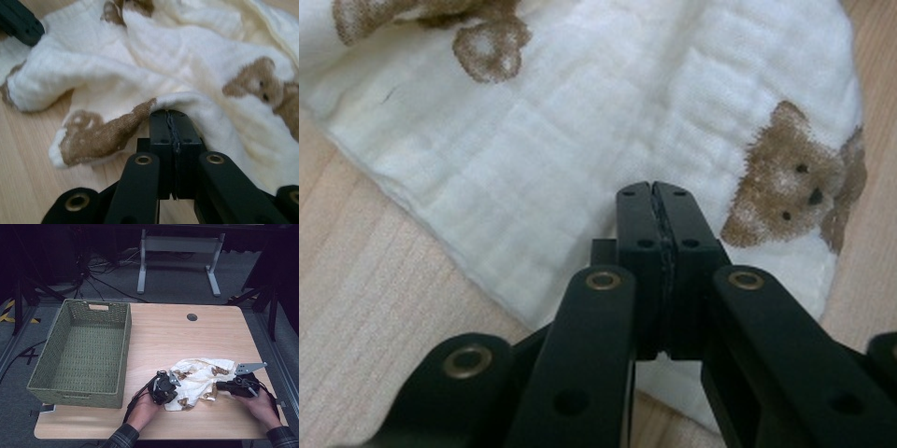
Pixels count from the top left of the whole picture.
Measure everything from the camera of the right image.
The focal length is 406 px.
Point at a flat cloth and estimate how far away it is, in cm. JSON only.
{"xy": [581, 119], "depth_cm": 10.4}
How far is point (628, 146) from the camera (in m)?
0.10
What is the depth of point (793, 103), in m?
0.10
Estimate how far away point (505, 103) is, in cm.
10.6
